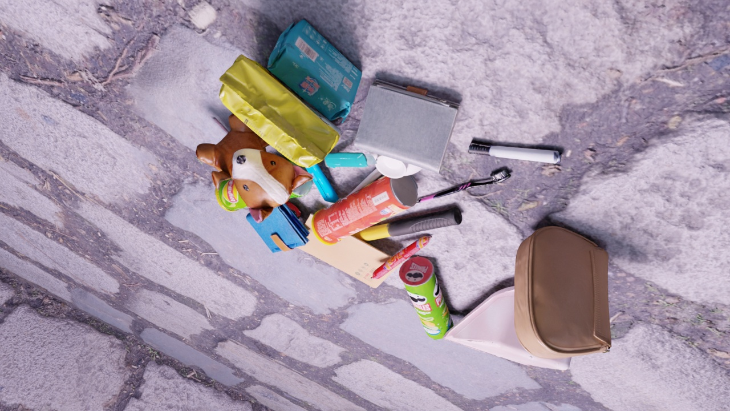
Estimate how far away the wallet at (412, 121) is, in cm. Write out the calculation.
Edges: (363, 110), (450, 137)
True size parallel to the image plane ≈ 13.0 cm
Apparent size = √((450 - 363)² + (137 - 110)²) = 91 px
Focal length ≈ 520 px
Depth = focal length · true size / apparent size = 520 · 13.0 / 91 = 74.3 cm
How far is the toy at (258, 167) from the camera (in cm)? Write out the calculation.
Edges: (203, 143), (283, 204)
True size parallel to the image plane ≈ 16.9 cm
Apparent size = √((283 - 203)² + (204 - 143)²) = 101 px
Depth = focal length · true size / apparent size = 520 · 16.9 / 101 = 87.0 cm
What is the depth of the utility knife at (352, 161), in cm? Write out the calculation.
Edges: (324, 160), (375, 159)
True size parallel to the image plane ≈ 8.4 cm
Apparent size = √((375 - 324)² + (160 - 159)²) = 51 px
Depth = focal length · true size / apparent size = 520 · 8.4 / 51 = 85.6 cm
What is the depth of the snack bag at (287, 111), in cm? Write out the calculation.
Edges: (225, 71), (327, 154)
True size parallel to the image plane ≈ 18.3 cm
Apparent size = √((327 - 225)² + (154 - 71)²) = 132 px
Depth = focal length · true size / apparent size = 520 · 18.3 / 132 = 72.1 cm
